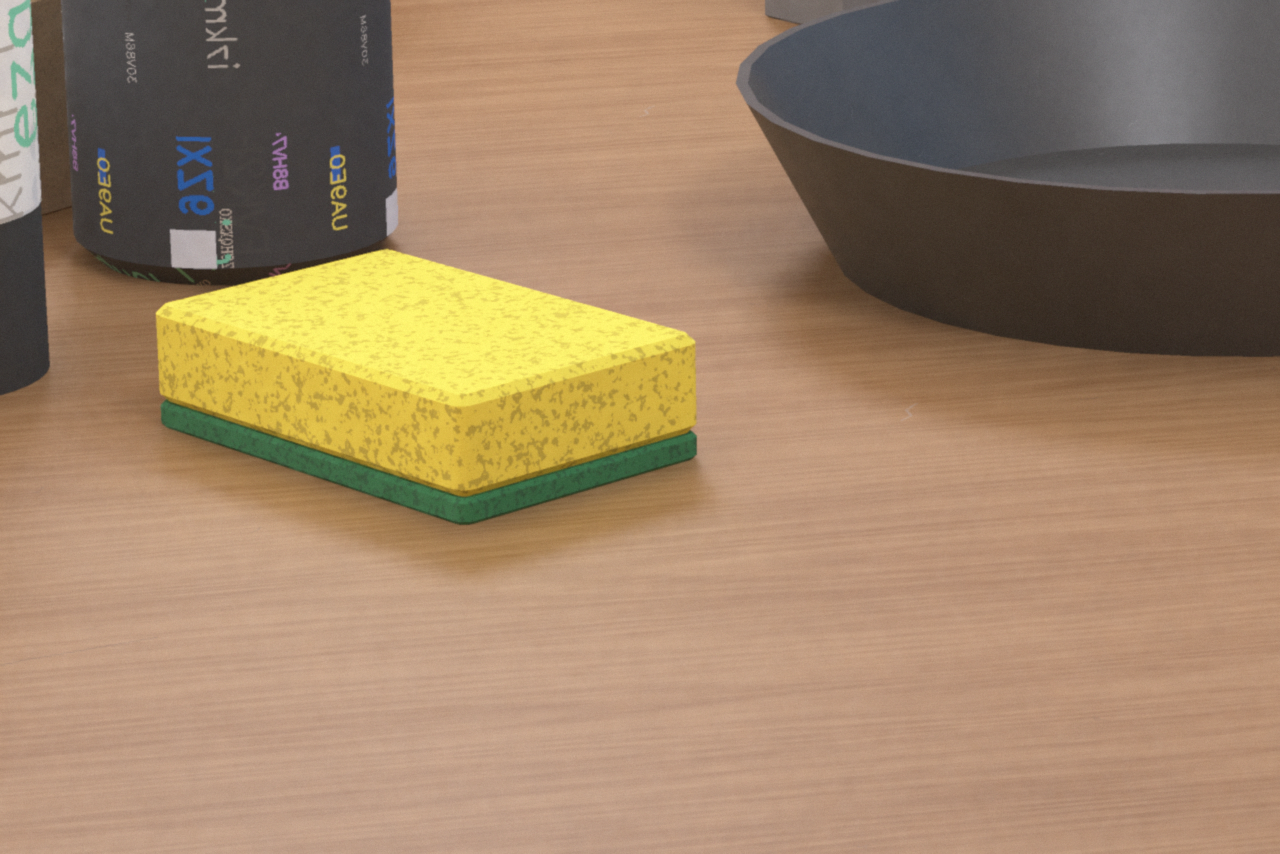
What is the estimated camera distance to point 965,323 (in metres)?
1.23

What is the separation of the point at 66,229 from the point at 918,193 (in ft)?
0.82

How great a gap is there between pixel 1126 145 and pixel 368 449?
13.30 inches

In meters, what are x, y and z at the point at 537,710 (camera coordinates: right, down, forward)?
(-0.019, 0.054, 0.985)

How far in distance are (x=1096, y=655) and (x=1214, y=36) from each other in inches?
16.23

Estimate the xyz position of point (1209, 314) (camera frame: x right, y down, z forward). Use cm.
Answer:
(13.0, -2.6, 119.4)

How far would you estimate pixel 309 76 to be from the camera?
1.26 meters

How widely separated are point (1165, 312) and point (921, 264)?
0.06 meters

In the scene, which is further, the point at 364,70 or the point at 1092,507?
the point at 364,70

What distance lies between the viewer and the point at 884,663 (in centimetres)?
100.7

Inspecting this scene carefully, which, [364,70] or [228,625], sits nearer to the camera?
[228,625]

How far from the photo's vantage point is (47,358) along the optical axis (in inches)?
47.66

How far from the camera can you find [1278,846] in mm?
912

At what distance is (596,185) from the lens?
4.486 ft

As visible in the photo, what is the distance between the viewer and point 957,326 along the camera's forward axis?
123.1 centimetres

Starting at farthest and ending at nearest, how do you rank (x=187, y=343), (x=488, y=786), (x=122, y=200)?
1. (x=122, y=200)
2. (x=187, y=343)
3. (x=488, y=786)

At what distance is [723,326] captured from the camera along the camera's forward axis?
1236 mm

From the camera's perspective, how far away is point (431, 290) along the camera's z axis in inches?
45.87

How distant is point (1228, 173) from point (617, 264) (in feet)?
0.56

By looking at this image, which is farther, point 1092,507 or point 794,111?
point 794,111

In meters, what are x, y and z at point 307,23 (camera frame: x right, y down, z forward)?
(-0.080, -0.098, 1.261)

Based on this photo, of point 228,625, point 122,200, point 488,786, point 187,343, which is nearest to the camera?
point 488,786

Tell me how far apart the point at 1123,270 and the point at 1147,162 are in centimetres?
17.8
